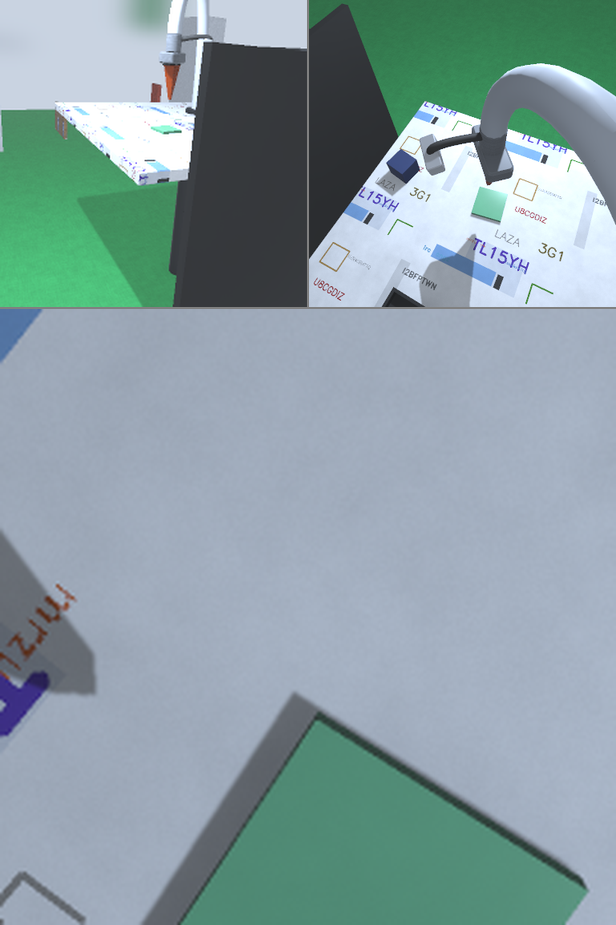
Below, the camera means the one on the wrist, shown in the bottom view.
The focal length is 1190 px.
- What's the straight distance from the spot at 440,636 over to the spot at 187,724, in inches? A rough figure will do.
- 2 inches.
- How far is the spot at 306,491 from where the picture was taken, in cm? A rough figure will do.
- 26 centimeters.
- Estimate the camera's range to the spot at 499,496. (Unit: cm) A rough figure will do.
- 26 centimeters.
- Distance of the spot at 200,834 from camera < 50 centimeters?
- Yes.
